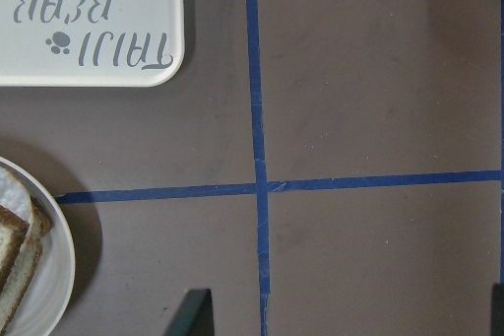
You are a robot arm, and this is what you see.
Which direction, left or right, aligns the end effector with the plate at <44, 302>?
Should be left.
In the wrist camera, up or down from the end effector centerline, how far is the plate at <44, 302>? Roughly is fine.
Go 13 centimeters down.
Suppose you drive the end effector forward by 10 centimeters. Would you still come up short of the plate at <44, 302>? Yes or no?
yes
